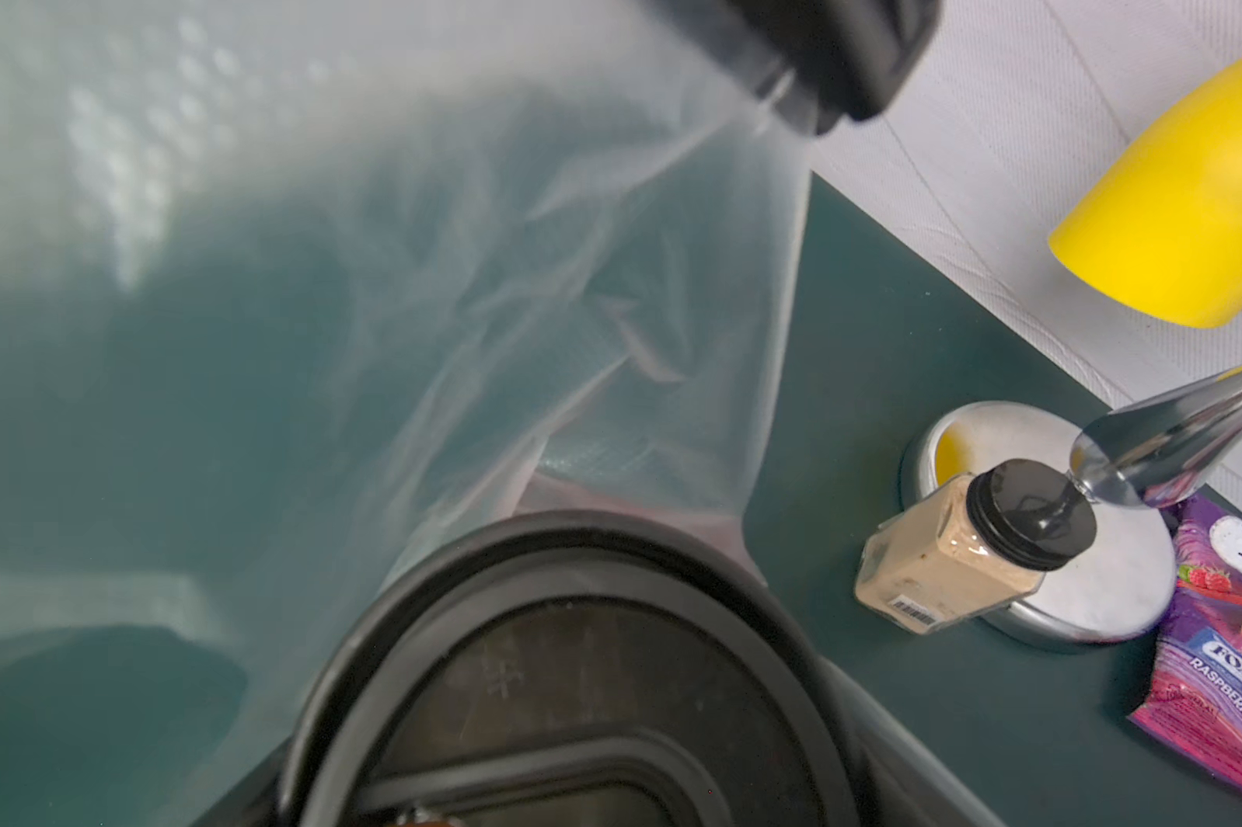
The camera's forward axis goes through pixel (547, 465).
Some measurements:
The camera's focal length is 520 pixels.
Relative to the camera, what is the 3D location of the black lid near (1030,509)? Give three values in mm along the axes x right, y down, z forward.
191, 21, 216
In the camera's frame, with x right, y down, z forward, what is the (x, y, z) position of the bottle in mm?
178, 41, 236
